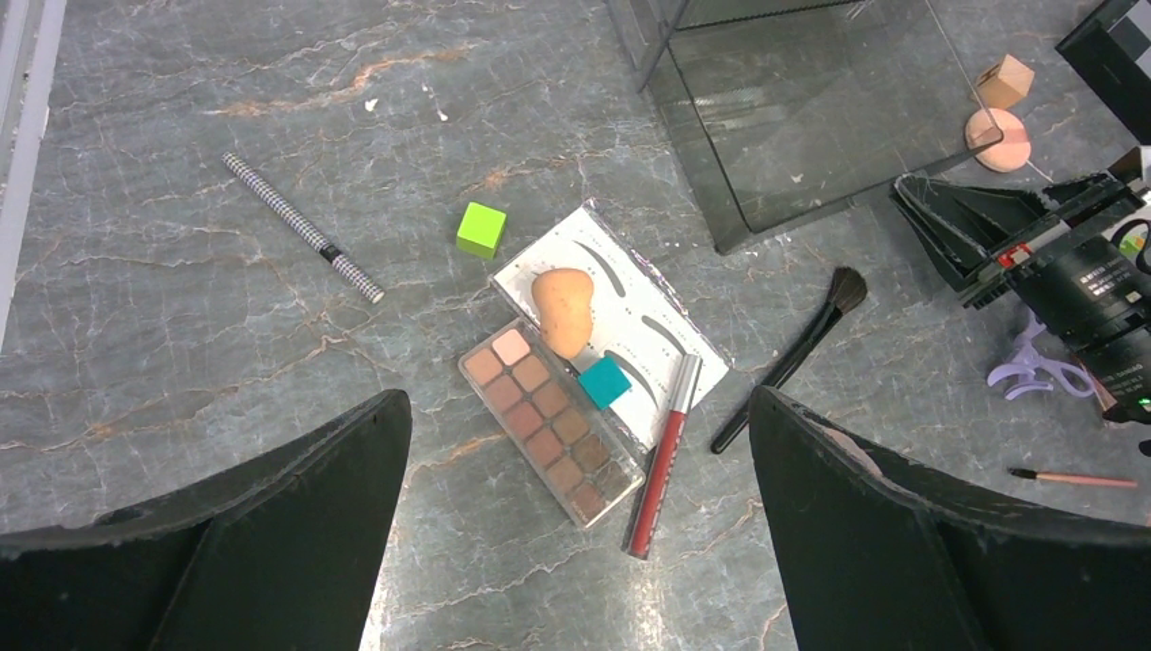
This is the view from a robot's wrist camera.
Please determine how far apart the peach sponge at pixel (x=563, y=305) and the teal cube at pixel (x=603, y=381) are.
5.2cm
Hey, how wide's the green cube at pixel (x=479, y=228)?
2.7cm
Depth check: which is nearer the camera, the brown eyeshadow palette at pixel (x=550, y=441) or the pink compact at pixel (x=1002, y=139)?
the brown eyeshadow palette
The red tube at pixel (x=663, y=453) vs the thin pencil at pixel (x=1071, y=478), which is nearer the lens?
the red tube
